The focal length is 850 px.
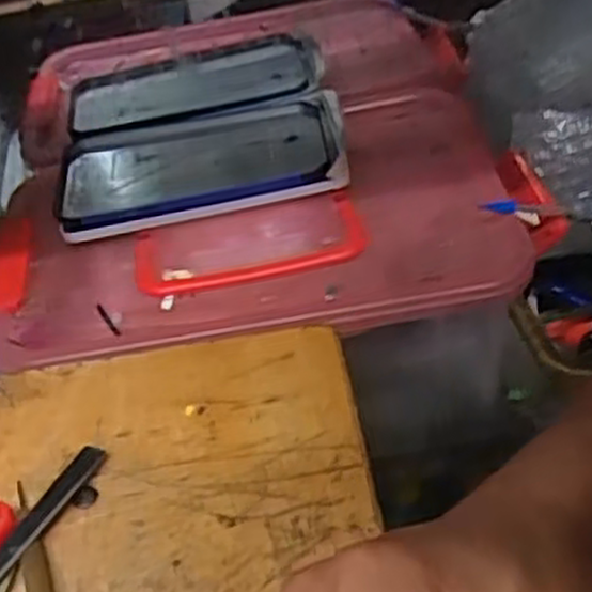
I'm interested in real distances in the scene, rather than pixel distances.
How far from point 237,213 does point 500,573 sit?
336 millimetres

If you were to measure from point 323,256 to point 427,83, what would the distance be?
0.180 m

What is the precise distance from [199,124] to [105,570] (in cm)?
34.6

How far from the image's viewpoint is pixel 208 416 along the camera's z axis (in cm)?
37.2

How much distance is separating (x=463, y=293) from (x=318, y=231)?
96 millimetres

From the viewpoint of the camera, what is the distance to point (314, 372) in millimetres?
385

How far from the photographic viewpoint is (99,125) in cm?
58.6

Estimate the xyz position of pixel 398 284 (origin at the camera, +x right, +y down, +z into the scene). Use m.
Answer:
(0.055, -0.006, 0.474)

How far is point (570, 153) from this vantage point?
547 millimetres

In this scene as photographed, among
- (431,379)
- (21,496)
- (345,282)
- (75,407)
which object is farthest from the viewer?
(431,379)

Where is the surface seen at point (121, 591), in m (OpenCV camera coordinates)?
(-0.065, 0.111, 0.311)

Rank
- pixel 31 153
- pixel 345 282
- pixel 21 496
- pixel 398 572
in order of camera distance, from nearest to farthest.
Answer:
pixel 398 572
pixel 21 496
pixel 345 282
pixel 31 153

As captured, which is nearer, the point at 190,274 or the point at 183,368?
the point at 183,368

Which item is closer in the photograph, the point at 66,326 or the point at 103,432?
the point at 103,432

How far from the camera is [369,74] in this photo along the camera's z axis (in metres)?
0.608

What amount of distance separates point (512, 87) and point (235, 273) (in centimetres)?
26.4

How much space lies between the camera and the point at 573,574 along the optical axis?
0.799 ft

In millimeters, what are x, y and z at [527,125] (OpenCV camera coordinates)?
(151, -111, 584)

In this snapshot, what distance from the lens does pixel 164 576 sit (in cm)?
31.5

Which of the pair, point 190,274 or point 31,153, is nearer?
point 190,274

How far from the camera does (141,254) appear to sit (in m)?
0.505

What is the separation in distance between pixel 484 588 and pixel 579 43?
1.605 ft

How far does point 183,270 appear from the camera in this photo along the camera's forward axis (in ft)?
1.616
